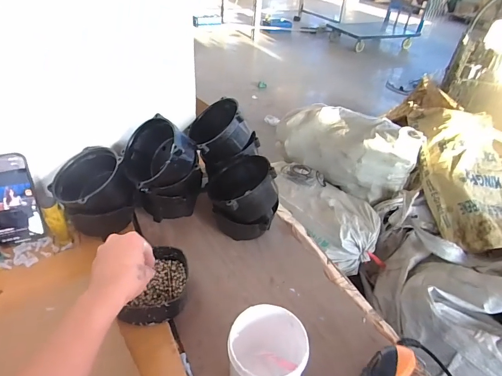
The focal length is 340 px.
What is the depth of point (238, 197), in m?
0.61
